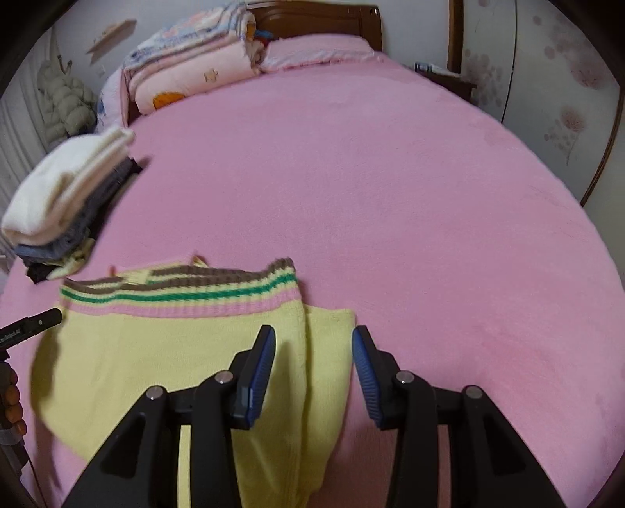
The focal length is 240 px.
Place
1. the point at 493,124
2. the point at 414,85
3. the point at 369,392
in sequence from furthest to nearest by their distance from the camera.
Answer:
the point at 414,85
the point at 493,124
the point at 369,392

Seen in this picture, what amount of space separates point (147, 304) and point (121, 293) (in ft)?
0.13

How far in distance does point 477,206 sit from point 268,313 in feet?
0.77

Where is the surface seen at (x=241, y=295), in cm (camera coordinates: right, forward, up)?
(-5.0, 16.3, -1.8)

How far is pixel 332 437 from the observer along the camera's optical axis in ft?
0.34

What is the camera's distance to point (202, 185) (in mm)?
280

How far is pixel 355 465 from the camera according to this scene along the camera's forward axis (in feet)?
0.32

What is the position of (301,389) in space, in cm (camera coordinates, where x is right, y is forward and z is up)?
(-0.6, 11.7, -6.5)

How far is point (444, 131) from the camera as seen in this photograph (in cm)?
31.8

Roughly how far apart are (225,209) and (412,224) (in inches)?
7.47

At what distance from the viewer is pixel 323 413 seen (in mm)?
112

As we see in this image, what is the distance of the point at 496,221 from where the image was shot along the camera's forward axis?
19.0 centimetres

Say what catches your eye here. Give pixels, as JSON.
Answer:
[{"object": "headboard", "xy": [320, 19]}]

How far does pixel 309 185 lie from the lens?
0.809 feet

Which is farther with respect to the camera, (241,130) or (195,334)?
(241,130)

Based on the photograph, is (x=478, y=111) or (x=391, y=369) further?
(x=478, y=111)

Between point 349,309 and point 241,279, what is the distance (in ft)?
0.26

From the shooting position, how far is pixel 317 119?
366 mm
